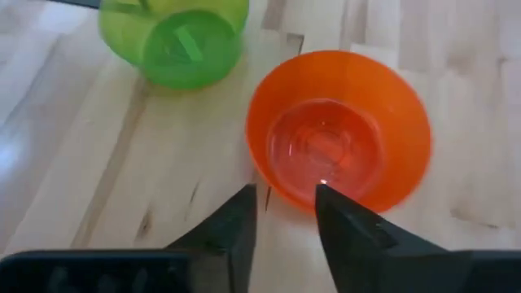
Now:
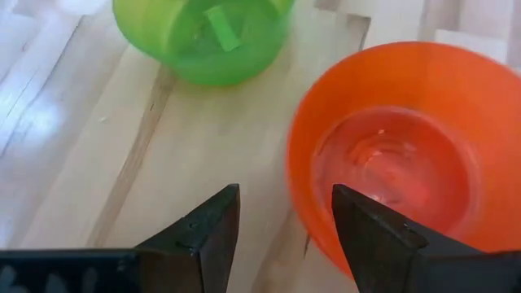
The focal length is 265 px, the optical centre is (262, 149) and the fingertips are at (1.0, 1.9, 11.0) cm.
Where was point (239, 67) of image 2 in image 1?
[205, 74]
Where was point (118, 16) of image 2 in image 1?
[103, 31]
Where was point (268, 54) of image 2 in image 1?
[227, 63]
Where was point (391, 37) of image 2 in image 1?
[320, 49]
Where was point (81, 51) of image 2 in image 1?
[60, 66]
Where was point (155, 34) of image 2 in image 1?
[133, 49]
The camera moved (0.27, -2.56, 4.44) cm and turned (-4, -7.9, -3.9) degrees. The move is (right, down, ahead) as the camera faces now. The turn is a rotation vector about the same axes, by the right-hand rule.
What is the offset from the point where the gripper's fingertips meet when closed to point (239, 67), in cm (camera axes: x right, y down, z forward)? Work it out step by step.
In image 1: (205, 74)
Lens distortion: small, but the shift is too small to rely on once the turn is undone
Depth ~ 16.6 cm
Right of the camera = (x - centre x) * depth / focal length = (239 - 262) * 16.6 / 265 = -1.4 cm
Down from the camera = (y - centre y) * depth / focal length = (67 - 149) * 16.6 / 265 = -5.1 cm
From the fingertips = (right, down, depth) - fingertips = (-1.4, -5.1, 16.6) - (1.0, 1.9, 11.0) = (-2.4, -7.0, 5.6) cm
Between the fingers? no
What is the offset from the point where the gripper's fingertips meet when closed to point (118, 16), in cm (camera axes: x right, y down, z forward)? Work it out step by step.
In image 1: (103, 31)
Lens distortion: small
Corrected for the turn = (103, 31) rotated by (4, 7.9, 3.9) degrees = (153, 8)
Parallax in x = 153 - 118 = 35 px
Pixels from centre = 153 - 262 = -109 px
Depth = (focal length * move right - pixels from centre * move ahead) / parallax = (265 * 0.27 - (-109) * 4.44) / 35 = (71.55 - (-483.96)) / 35 = 555.51 / 35 = 15.9 cm
Right of the camera ~ -8.8 cm
Down from the camera ~ -8.1 cm
From the fingertips = (right, down, depth) - fingertips = (-8.8, -8.1, 15.9) - (1.0, 1.9, 11.0) = (-9.8, -10.0, 4.9) cm
Between the fingers? no
